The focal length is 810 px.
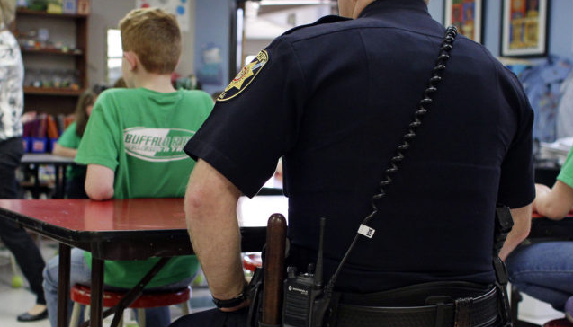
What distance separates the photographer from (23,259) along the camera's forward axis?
3.40m

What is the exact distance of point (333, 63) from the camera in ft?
3.79

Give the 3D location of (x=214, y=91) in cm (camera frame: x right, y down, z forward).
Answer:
(-71, -72, 801)

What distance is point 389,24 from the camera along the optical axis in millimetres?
1209

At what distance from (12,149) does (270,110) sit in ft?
8.57

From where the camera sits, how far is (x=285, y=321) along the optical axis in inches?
46.3

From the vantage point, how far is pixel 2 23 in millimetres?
3582

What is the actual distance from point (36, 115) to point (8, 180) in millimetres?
3188

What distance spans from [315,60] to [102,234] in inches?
19.5

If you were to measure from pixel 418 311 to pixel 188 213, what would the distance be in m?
0.36

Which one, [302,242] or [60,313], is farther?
[60,313]

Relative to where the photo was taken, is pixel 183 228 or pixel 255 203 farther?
pixel 255 203

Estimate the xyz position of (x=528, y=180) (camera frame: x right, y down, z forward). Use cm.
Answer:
(43, 3, 144)

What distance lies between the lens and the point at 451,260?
3.93ft

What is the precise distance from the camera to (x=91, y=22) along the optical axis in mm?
7524

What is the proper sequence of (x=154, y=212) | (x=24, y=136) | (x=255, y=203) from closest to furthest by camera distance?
1. (x=154, y=212)
2. (x=255, y=203)
3. (x=24, y=136)

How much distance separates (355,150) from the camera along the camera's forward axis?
3.81 feet

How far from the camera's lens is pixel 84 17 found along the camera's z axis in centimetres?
739

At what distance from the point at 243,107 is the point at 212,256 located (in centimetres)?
24

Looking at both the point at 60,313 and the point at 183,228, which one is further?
the point at 60,313

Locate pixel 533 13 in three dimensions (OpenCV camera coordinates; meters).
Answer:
(1.75, -1.07, 5.82)

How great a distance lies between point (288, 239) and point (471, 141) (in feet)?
1.07

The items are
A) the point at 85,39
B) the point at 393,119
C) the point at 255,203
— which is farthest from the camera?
the point at 85,39
